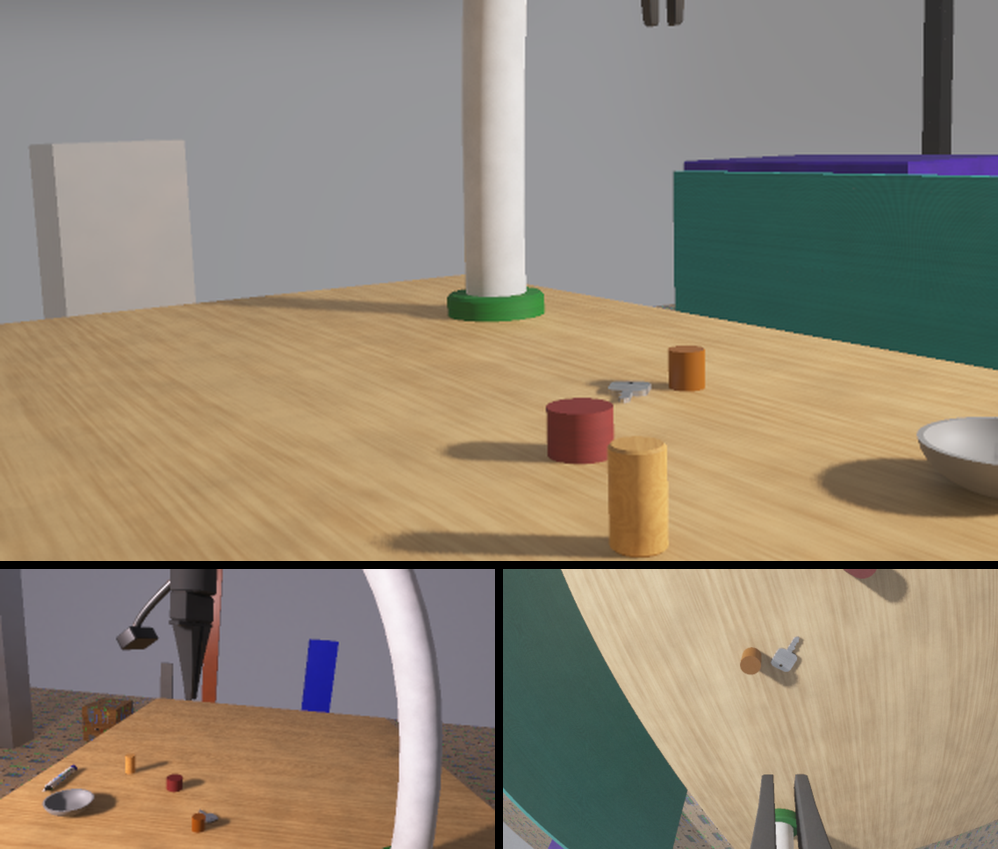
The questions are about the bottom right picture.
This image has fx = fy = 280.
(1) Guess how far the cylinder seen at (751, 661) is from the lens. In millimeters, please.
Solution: It's about 306 millimeters away.
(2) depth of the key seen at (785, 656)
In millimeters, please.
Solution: 322 millimeters, roughly.
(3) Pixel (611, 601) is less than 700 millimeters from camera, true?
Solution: Yes.
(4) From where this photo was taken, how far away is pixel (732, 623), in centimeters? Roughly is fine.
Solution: Maybe 31 centimeters.
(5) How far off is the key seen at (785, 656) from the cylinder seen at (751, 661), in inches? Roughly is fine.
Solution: It comes to 2 inches.
